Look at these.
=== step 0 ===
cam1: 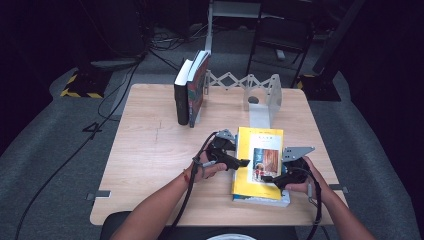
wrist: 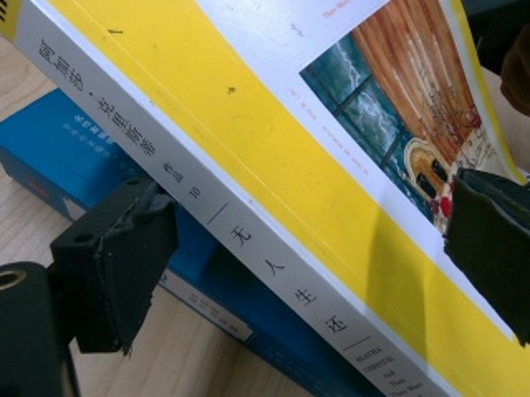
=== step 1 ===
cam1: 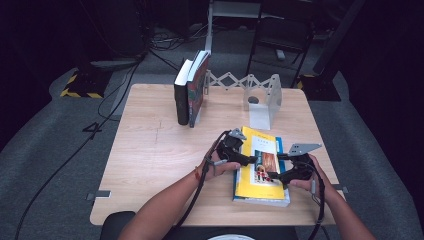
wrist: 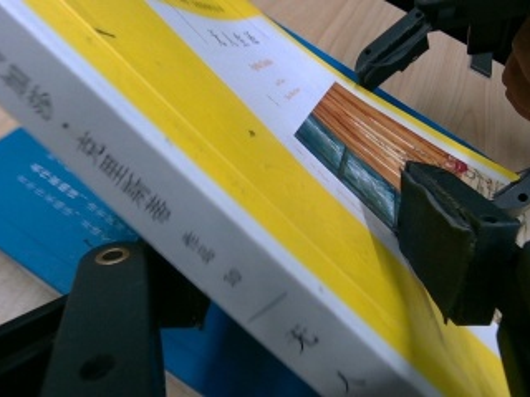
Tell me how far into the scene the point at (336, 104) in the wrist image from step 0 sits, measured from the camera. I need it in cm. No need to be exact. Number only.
13
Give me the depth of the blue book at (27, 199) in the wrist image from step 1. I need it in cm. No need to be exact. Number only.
12
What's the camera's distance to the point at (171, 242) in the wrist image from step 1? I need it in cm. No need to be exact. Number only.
7
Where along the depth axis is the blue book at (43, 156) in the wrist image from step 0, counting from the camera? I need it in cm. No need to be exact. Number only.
14
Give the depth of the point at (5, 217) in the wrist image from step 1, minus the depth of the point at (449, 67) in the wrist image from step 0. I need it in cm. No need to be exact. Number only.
-5
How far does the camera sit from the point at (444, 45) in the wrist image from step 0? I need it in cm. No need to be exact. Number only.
16
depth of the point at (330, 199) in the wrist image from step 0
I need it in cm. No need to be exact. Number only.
11
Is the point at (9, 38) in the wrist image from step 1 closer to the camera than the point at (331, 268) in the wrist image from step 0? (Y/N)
Y
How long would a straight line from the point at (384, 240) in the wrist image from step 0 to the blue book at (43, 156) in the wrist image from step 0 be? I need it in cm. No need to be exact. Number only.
12
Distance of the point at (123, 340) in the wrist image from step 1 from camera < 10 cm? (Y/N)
Y
